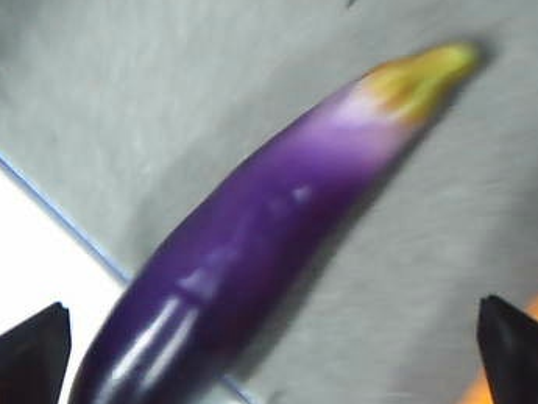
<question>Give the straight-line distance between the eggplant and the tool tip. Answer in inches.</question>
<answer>5</answer>
